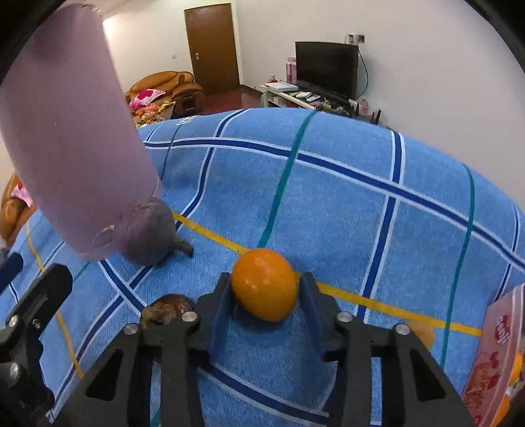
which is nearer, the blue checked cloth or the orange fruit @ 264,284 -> orange fruit
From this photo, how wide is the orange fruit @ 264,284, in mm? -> 41
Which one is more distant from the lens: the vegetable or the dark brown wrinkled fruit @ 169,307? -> vegetable
